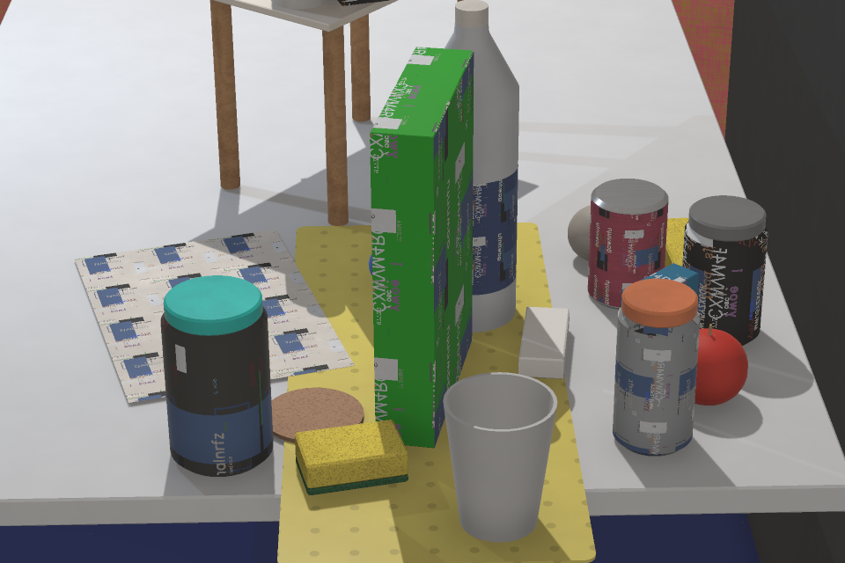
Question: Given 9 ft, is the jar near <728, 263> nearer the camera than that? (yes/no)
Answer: Yes

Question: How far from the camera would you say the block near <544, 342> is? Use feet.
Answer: 6.1 ft

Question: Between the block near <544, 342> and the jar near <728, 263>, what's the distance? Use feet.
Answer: 0.6 ft

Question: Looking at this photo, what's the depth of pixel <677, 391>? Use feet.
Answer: 5.6 ft

